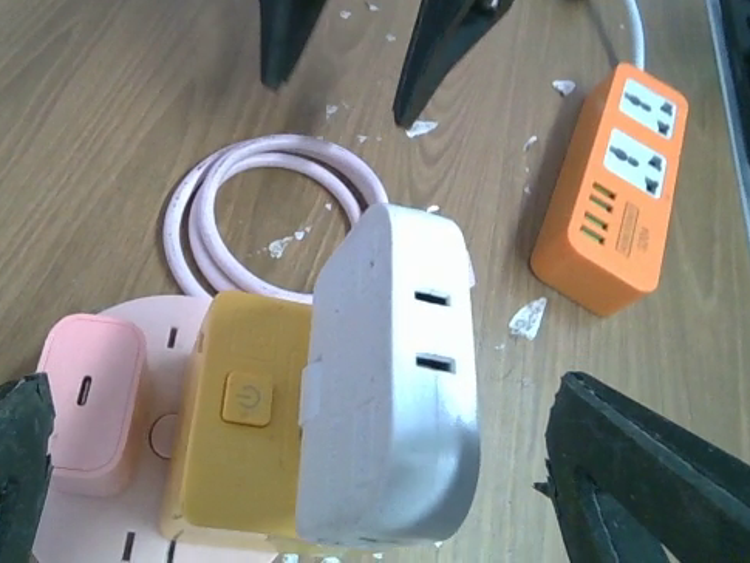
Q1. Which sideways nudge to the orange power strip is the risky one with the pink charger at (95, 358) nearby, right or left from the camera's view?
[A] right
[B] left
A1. B

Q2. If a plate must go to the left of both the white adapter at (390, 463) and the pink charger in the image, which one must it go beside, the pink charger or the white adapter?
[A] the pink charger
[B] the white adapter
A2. A

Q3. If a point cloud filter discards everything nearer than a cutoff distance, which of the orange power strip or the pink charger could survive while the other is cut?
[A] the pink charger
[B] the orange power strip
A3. B

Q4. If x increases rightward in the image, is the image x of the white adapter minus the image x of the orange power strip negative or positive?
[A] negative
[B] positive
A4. A

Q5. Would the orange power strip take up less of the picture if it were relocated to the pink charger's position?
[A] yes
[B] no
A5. B

